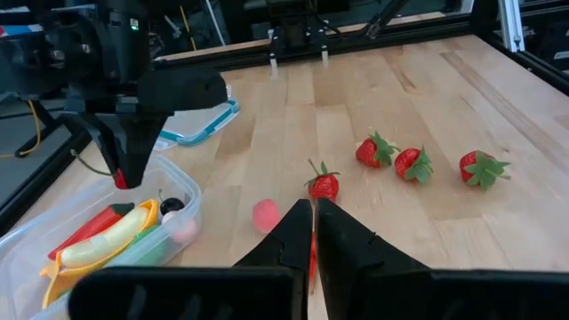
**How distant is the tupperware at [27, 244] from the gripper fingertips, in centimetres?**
My estimate: 31.8 cm.

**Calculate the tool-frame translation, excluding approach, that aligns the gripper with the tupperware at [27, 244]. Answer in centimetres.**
It's 26.4 cm to the left and 11.4 cm down.

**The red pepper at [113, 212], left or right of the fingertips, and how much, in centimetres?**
Estimate: 19.0 cm to the left.

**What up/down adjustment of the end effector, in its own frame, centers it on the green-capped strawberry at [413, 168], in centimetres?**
It's 4.7 cm down.

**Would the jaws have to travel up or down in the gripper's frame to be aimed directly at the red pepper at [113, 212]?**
Move down.

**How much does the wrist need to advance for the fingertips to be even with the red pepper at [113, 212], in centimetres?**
It's 16.2 cm.

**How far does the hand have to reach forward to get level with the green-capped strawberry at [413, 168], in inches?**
About 6.7 in along the axis.

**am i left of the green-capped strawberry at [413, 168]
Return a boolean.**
true

